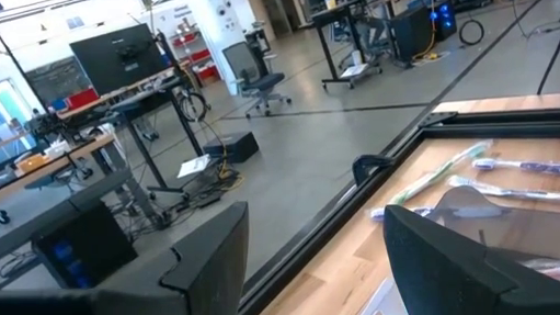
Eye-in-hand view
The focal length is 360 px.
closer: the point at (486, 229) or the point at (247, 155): The point at (486, 229).
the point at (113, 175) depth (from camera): 2.7 meters.
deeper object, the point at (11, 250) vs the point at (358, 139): The point at (358, 139).
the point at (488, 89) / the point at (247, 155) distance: 2.2 meters.
